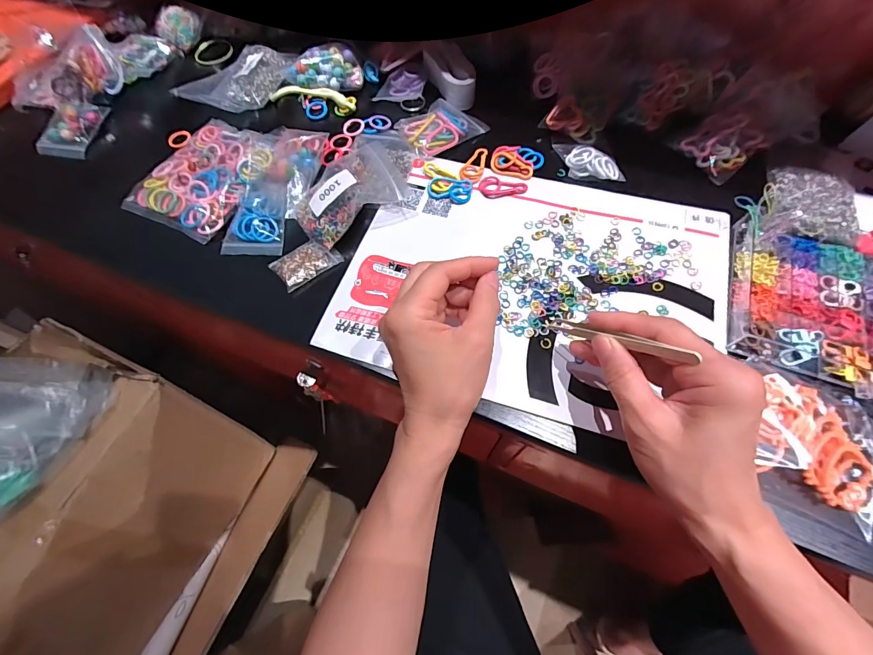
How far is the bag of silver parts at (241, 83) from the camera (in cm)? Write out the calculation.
Endpoints: (172, 92), (295, 55)
True size ≈ 15.8 cm
Size in the image = √((295 - 172)² + (92 - 55)²) = 128 px
Focal length ≈ 390 px
Depth = focal length × true size / size in the image = 390 × 15.8 / 128 = 48.1 cm
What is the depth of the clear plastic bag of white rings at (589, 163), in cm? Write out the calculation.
Endpoints: (552, 145), (625, 180)
True size ≈ 8.4 cm
Size in the image = √((625 - 552)² + (180 - 145)²) = 81 px
Depth = focal length × true size / size in the image = 390 × 8.4 / 81 = 40.4 cm
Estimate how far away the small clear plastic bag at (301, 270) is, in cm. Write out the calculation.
Endpoints: (283, 282), (336, 250)
True size ≈ 5.8 cm
Size in the image = √((336 - 283)² + (282 - 250)²) = 62 px
Depth = focal length × true size / size in the image = 390 × 5.8 / 62 = 36.5 cm
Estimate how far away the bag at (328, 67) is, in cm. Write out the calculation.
Endpoints: (286, 71), (364, 79)
True size ≈ 9.4 cm
Size in the image = √((364 - 286)² + (79 - 71)²) = 78 px
Depth = focal length × true size / size in the image = 390 × 9.4 / 78 = 47.0 cm
